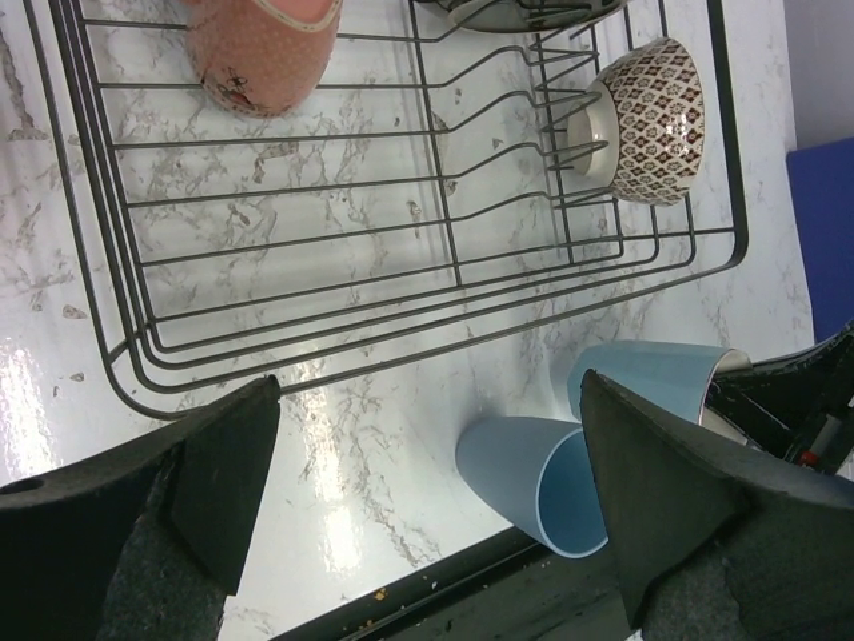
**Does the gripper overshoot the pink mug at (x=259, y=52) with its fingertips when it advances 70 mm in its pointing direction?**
no

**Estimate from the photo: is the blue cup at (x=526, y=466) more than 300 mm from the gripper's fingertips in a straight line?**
no

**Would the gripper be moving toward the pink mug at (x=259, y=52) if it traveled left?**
yes

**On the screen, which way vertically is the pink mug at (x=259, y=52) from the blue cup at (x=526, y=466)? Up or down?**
up

